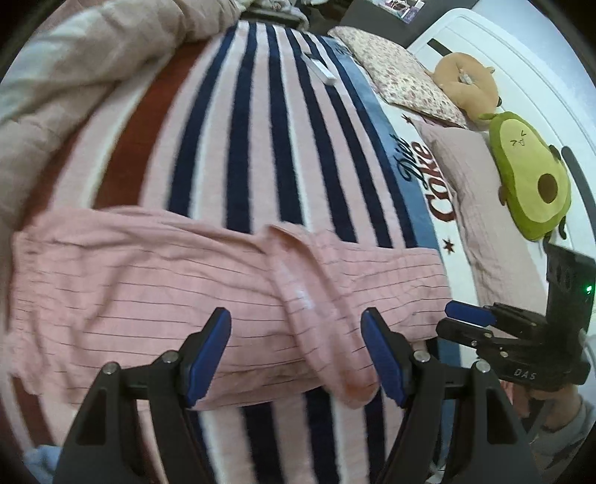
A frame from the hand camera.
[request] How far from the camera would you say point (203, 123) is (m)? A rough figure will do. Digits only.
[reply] 0.29
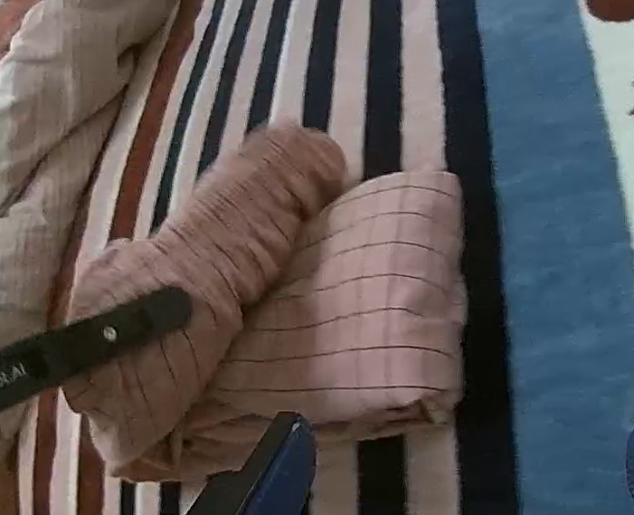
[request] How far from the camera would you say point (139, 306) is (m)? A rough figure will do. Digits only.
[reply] 0.23
